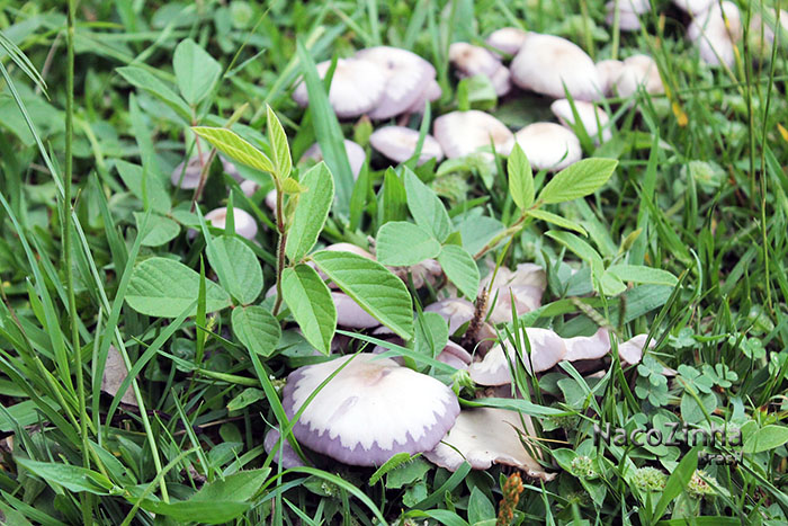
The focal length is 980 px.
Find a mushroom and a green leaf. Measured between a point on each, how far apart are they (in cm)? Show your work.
Mushroom: at (367, 410), depth: about 49.7 cm
Green leaf: at (370, 288), depth: about 48.9 cm
Difference across the image: about 6.2 cm
Depth difference = 49.7 - 48.9 = 0.8 cm
Straight-line distance = sqrt(difference across the image^2 + depth difference^2) = sqrt(6.2^2 + 0.8^2) = 6.3 cm
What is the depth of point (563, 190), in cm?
54.8
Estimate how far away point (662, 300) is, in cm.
59.1
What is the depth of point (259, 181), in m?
0.683
